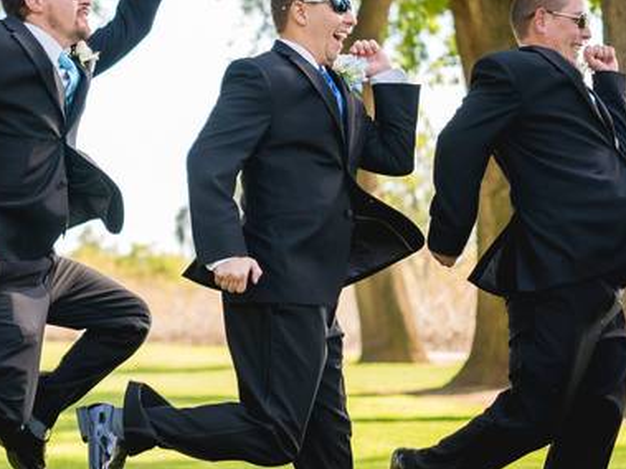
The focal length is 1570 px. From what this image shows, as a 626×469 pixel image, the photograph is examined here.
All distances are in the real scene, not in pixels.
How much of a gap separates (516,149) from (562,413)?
3.19 feet

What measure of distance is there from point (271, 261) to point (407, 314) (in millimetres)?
24804

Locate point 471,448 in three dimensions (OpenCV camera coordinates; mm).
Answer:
(591, 798, 5834)

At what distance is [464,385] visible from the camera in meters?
22.2

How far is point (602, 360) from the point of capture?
5.67 m

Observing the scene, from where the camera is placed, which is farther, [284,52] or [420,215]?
[420,215]

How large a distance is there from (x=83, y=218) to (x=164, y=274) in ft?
113

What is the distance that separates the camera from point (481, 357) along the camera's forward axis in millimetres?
22649

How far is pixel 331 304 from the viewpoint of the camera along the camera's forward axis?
5.55m

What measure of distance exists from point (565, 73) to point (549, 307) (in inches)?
33.5

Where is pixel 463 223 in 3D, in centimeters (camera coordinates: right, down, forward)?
(54, -4, 567)

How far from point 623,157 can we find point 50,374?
2.39 m

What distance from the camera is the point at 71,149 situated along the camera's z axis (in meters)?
6.01

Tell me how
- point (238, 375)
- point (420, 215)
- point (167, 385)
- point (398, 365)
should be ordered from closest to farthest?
point (238, 375) → point (167, 385) → point (398, 365) → point (420, 215)

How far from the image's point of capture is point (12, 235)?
579 cm

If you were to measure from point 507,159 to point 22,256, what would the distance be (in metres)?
1.83

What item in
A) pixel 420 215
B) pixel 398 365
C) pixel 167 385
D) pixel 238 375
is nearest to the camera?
pixel 238 375

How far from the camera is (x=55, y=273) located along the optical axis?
6.03 meters

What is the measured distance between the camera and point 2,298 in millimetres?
5777

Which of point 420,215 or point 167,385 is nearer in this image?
point 167,385

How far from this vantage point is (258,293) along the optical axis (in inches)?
215

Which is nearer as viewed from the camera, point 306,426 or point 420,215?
point 306,426

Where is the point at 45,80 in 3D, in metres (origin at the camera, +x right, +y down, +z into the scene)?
(-0.99, -0.57, 5.83)
